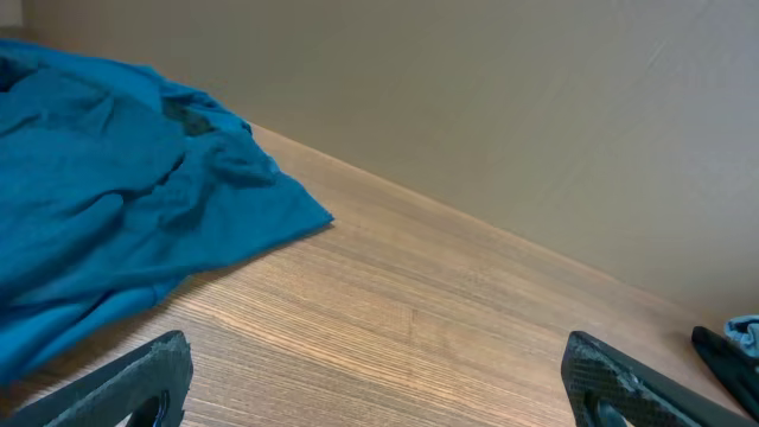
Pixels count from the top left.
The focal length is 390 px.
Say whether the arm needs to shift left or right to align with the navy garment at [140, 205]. left
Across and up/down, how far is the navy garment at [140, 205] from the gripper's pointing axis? 181 millimetres left, 49 millimetres down
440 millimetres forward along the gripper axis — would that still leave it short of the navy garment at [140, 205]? no
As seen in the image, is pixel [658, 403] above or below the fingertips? below
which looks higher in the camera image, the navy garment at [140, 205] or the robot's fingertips the navy garment at [140, 205]
